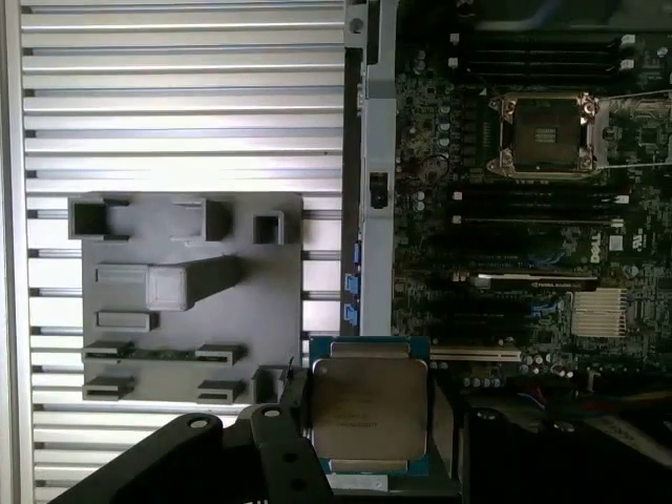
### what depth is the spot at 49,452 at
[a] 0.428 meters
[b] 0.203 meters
a

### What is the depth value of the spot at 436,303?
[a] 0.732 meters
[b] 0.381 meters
b

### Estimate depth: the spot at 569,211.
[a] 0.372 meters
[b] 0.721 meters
a

